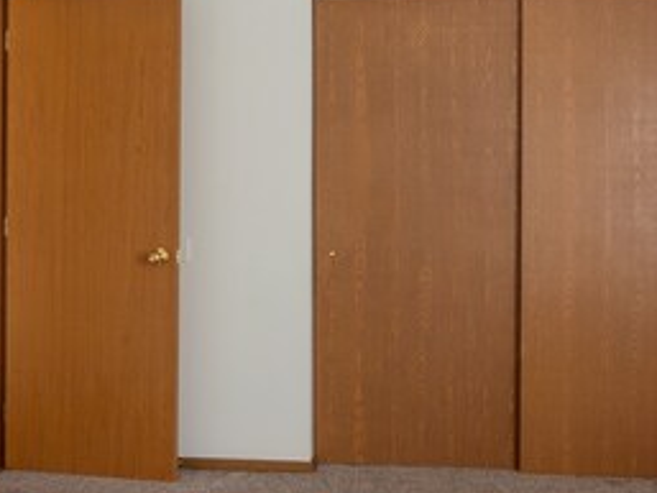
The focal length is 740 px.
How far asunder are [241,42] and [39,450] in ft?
6.23

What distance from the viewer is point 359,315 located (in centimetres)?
313

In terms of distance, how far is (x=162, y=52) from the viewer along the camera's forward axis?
2.94 metres

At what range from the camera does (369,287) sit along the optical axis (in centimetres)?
312

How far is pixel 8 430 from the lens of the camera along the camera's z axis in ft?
10.6

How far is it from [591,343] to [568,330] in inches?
4.2

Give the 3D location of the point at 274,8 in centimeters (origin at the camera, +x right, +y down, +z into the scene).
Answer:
(-22, -101, 306)

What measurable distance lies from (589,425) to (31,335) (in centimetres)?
233

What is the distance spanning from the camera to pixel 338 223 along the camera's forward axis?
311cm

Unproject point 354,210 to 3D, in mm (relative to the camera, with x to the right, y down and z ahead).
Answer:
(115, -161, 3094)

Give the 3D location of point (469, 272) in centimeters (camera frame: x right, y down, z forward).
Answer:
(59, 10, 305)

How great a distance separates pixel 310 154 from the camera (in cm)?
309

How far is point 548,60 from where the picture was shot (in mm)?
2900

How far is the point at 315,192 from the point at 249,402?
937 millimetres

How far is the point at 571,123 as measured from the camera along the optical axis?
2.91m

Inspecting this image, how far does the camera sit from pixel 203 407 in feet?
10.7

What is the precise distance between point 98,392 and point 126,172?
0.91 m

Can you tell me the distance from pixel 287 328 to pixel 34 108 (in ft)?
4.56
